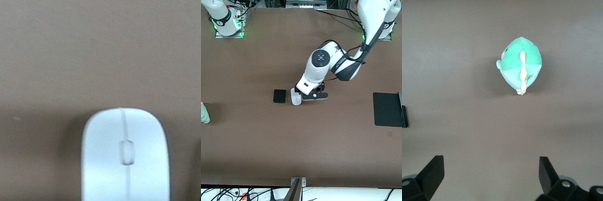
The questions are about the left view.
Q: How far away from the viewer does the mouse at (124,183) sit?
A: The mouse at (124,183) appears at a camera distance of 25.8 cm.
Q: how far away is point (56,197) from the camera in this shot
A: Measured from the camera, point (56,197) is 27.0 cm away.
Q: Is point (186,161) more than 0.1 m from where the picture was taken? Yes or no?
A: yes
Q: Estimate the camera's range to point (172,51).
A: From where the picture was taken, point (172,51) is about 26.8 cm away.
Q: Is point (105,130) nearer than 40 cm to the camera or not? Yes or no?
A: yes
